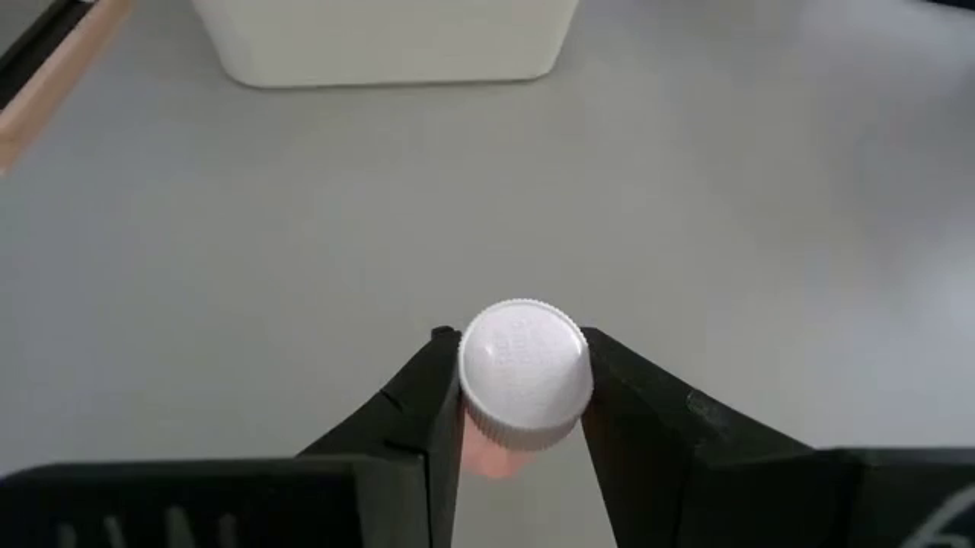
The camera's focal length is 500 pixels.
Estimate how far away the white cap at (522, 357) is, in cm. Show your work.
Actual size ≈ 2.8 cm
Opposite edges: (513, 300), (538, 449)
Size in the image = √((538 - 513)² + (449 - 300)²) = 151 px
Distance = focal length × actual size / size in the image = 500 × 2.8 / 151 = 9.3 cm
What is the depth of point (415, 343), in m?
0.180
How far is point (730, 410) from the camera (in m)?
0.069
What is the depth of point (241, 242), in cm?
19.4
